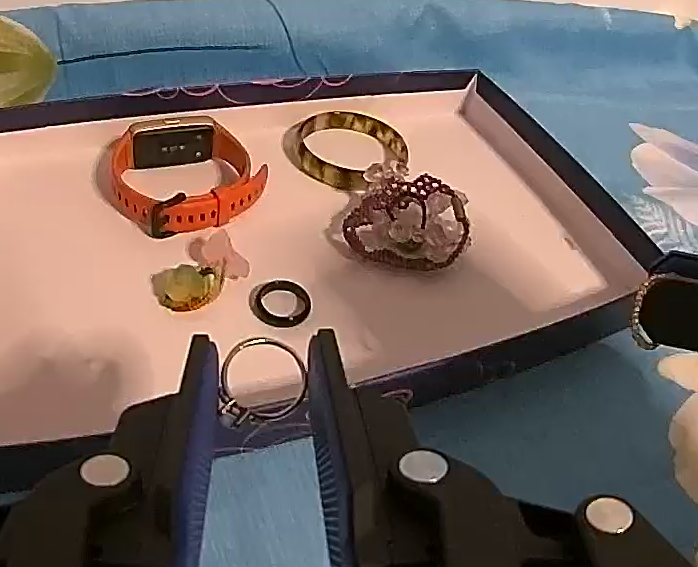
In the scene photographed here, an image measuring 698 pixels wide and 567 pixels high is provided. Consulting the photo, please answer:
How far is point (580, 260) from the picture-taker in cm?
30.0

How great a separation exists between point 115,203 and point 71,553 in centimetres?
22.6

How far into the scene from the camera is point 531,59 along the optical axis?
1.504ft

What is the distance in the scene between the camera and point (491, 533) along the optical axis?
0.072m

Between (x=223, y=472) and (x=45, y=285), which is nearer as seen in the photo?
(x=223, y=472)

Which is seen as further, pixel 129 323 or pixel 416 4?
pixel 416 4

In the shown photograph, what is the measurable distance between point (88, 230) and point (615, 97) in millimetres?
409

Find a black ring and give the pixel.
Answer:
[281, 301]

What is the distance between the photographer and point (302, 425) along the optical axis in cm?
19.7

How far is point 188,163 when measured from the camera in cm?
29.3

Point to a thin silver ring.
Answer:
(264, 371)

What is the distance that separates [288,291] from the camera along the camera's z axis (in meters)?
0.251

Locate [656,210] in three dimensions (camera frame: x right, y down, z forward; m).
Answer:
(0.191, -0.038, 0.345)

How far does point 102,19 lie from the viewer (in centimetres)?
31.9

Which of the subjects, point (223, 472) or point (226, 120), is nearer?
point (223, 472)

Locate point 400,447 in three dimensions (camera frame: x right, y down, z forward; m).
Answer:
(0.008, 0.025, 0.091)

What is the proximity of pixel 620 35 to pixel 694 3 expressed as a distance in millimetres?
152

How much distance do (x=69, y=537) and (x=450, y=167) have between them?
11.76 inches

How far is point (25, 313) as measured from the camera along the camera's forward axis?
0.215 metres

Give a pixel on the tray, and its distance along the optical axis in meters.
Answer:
(14,451), 0.151 meters
